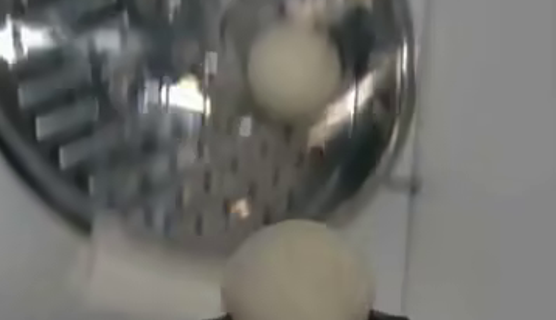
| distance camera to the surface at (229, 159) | 38.3 cm |
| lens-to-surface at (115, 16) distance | 36.8 cm |
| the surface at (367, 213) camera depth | 60.0 cm |
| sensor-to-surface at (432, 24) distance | 70.3 cm |
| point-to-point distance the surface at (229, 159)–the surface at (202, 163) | 2.1 cm |
